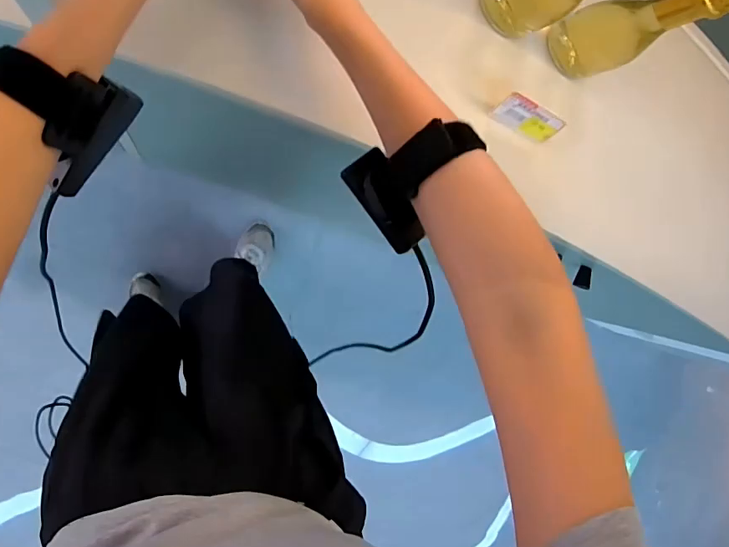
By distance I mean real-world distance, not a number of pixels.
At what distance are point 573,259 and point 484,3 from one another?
33.4 centimetres

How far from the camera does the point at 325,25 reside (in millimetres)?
303

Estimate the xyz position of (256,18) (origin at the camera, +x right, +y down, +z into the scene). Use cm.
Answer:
(-8.0, -20.9, 38.0)

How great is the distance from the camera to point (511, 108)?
45.0 centimetres

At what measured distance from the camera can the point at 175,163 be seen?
3.939 feet

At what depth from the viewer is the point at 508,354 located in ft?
0.878

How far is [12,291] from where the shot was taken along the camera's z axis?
3.811 ft

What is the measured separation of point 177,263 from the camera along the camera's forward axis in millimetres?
1259

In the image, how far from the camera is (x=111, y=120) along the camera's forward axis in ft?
0.800

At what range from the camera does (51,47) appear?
0.561ft

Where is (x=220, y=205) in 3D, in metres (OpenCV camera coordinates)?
(-0.366, -0.176, 1.276)

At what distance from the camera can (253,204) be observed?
1.311 meters

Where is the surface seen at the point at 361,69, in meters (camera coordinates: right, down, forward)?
(0.003, -0.126, 0.306)
